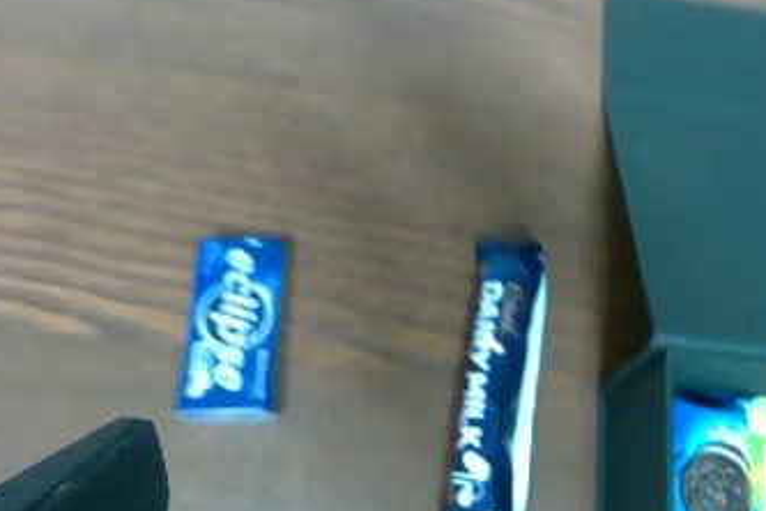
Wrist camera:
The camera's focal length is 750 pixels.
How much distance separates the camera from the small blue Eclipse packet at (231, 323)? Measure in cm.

31.8

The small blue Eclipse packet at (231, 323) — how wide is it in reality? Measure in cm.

4.0

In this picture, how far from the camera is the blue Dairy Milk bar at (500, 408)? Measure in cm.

31.5

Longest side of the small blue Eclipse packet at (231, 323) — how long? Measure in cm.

7.8

